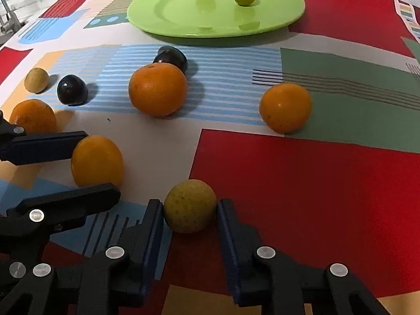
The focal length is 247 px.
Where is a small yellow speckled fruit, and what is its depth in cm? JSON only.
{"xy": [190, 205], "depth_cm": 10.9}
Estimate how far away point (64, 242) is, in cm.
12.5
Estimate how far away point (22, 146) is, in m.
0.117
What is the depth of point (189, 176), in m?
0.143
